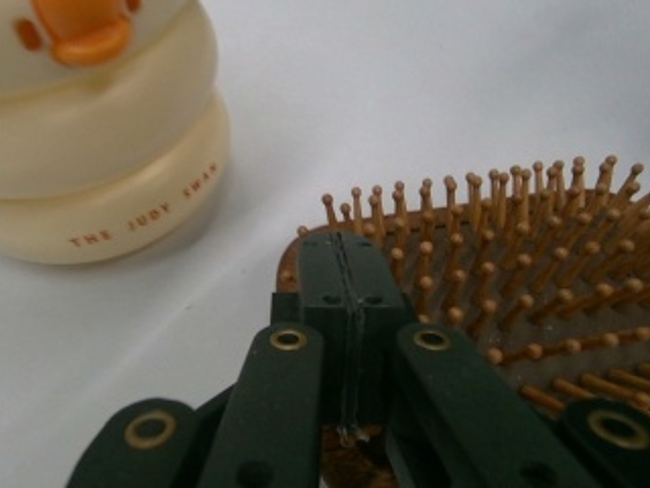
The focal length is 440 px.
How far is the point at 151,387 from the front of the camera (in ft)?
0.412

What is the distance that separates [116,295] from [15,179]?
4.9 centimetres

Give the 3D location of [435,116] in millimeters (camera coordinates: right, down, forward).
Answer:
(50, -58, 206)

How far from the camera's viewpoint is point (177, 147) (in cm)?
13.4

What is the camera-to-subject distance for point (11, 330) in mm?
133

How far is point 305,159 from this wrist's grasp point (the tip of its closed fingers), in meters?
0.084

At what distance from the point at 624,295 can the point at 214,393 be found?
0.353 feet

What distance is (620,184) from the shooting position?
0.610 ft

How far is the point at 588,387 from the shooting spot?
98 millimetres

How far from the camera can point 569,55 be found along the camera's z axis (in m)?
0.241

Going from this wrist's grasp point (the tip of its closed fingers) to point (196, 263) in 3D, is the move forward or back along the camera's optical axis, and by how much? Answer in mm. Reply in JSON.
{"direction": "forward", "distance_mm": 38}

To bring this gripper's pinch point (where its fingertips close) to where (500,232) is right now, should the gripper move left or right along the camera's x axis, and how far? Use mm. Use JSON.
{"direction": "right", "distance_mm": 46}

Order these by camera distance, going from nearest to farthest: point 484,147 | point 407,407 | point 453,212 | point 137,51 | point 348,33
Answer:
point 407,407, point 137,51, point 453,212, point 484,147, point 348,33

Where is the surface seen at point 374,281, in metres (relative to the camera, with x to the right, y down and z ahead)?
(0.009, 0.007, 0.084)

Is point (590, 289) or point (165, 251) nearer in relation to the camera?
point (590, 289)

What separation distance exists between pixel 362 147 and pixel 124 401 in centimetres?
13.3

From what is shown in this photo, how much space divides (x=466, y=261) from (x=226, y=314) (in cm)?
7.4

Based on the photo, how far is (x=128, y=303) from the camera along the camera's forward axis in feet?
0.463

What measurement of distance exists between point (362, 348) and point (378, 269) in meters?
0.019

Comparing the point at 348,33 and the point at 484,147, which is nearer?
the point at 484,147

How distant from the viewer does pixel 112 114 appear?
4.21 inches

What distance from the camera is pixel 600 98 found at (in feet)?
0.719

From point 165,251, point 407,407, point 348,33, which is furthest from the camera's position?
point 348,33

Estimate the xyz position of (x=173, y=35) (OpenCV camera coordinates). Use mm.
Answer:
(-41, -56, 116)

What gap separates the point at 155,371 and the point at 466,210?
4.05 inches

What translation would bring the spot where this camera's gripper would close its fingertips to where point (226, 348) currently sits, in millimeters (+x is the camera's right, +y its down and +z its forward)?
(-31, 25, 20)

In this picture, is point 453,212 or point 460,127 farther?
point 460,127
